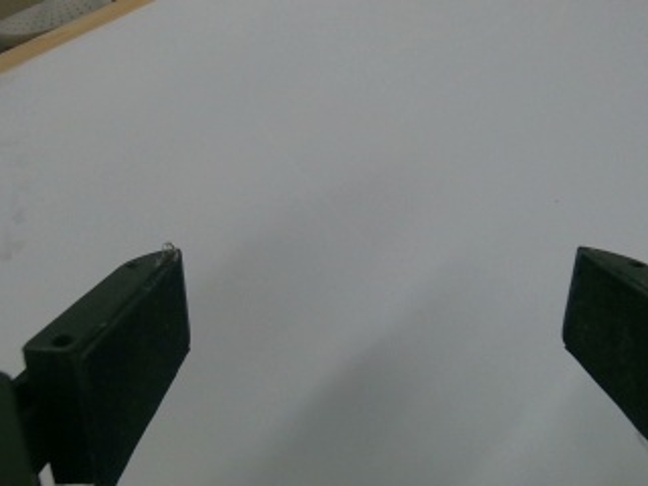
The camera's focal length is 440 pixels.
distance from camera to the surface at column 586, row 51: 23 cm
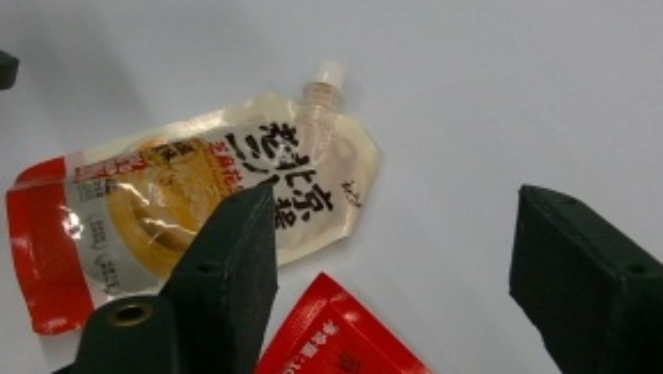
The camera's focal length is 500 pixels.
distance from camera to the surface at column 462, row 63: 30 cm
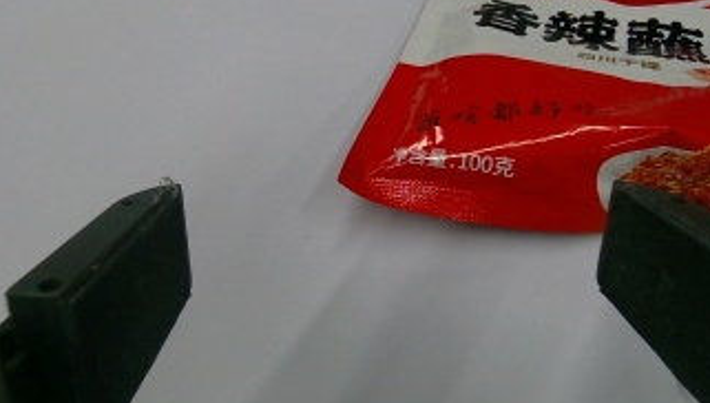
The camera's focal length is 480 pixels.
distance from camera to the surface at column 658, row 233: 8 cm
